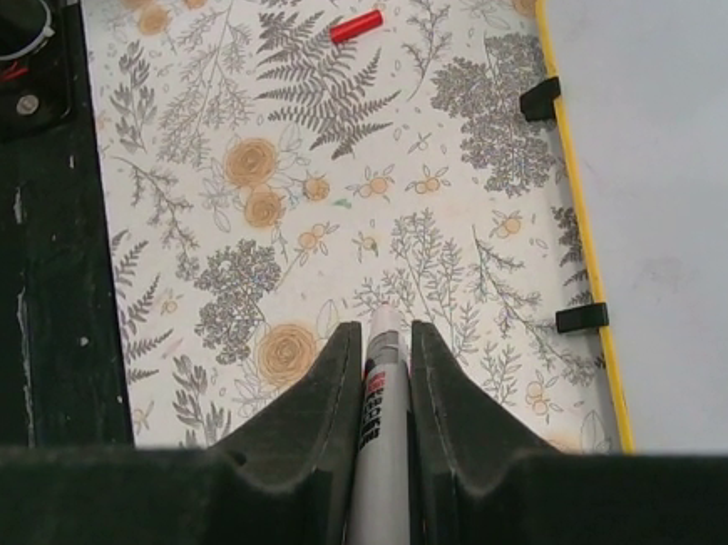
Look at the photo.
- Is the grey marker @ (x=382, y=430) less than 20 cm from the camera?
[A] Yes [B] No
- A
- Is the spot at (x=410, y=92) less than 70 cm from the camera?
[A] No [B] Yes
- B
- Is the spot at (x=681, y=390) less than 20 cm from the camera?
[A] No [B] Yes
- A
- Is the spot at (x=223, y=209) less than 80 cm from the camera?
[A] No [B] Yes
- B
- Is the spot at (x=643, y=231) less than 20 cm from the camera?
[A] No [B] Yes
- A
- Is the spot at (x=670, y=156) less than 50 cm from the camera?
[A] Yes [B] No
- A
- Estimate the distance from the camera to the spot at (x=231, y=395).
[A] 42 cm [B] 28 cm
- A
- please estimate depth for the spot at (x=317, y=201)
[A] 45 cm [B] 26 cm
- A
